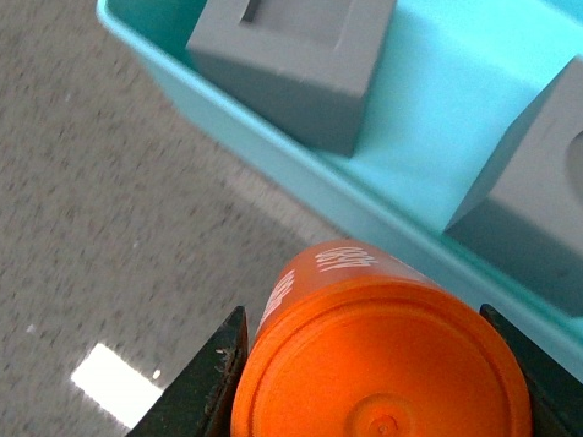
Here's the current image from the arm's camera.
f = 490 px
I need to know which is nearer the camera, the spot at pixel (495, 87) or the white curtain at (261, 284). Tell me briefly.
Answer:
I don't see any white curtain in this image.
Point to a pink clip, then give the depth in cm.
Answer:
No pink clip in view, so I can't say.
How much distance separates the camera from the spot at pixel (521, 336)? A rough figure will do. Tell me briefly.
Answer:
Seen from the camera, the spot at pixel (521, 336) lies at a depth of 9 cm.
